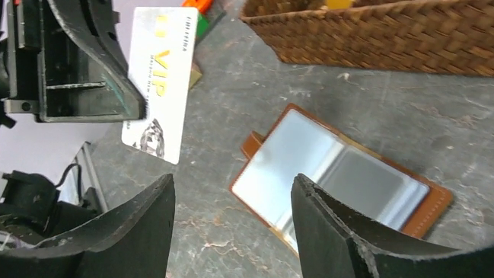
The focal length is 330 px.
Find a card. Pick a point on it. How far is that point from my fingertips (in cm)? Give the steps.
Where the fingertips would meet: at (233, 180), depth ≈ 15.0 cm
Card: at (163, 40), depth ≈ 18.5 cm
Ahead = object depth − fingertip depth = 18.5 − 15.0 = 3.5 cm
Right of the fingertips ≈ -4.0 cm
Down from the fingertips ≈ -7.4 cm
Distance = √(ahead² + right² + down²) = √(3.5² + (-4.0)² + (-7.4)²) = 9.1 cm
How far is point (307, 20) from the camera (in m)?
0.283
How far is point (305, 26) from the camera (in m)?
0.292
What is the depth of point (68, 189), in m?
0.699
